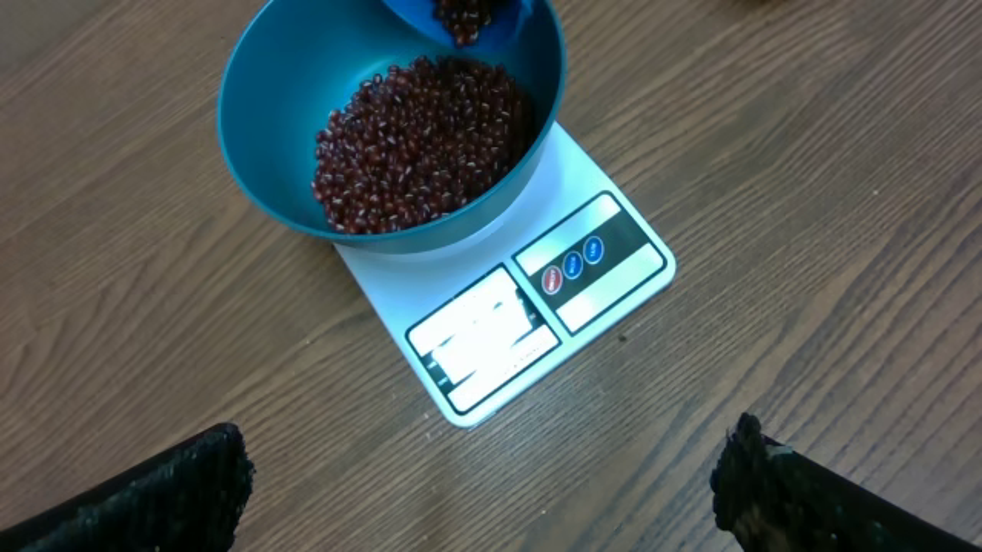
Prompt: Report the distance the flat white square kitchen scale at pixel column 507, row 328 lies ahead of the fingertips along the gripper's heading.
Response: Approximately 6.3 in

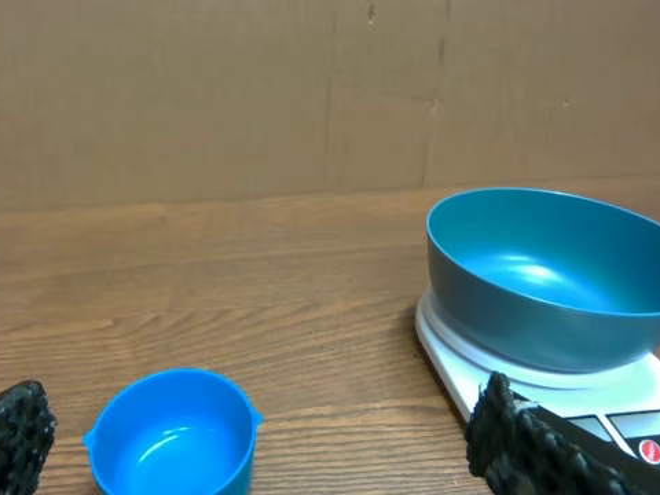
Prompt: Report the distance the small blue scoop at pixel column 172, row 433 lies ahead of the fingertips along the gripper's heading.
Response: Approximately 5.0 in

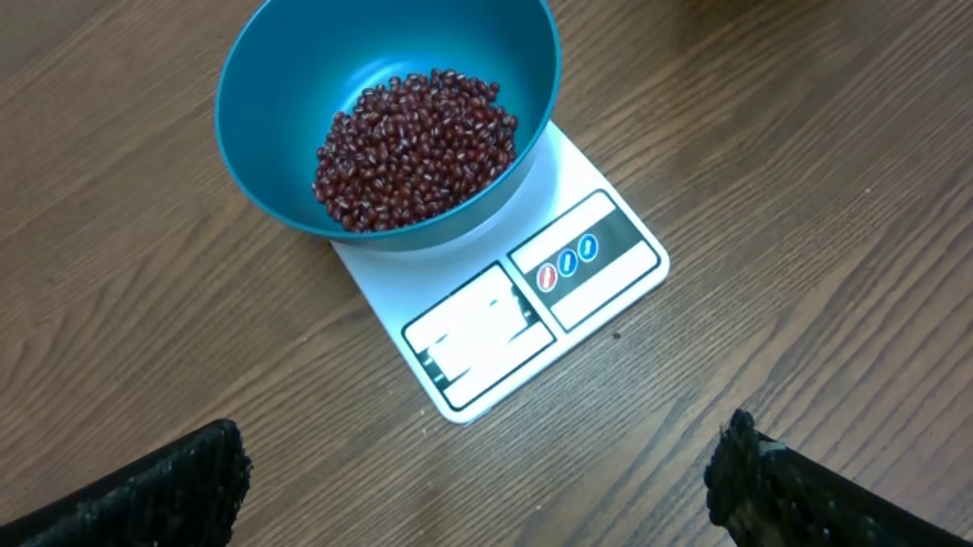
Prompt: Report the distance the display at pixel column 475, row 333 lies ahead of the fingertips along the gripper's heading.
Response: Approximately 6.2 in

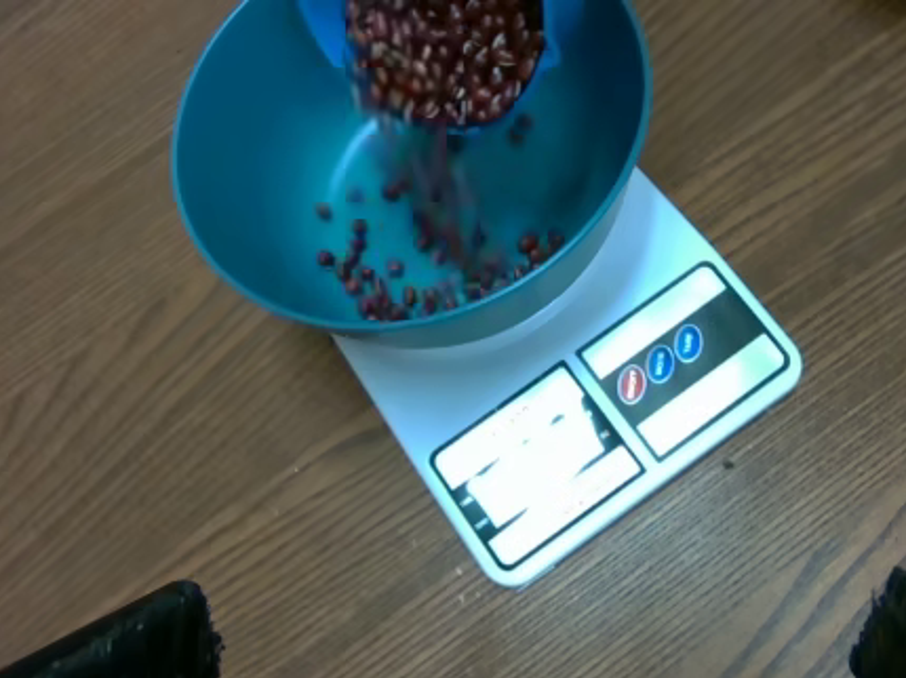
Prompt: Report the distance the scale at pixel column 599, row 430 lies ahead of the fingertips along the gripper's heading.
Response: Approximately 6.5 in

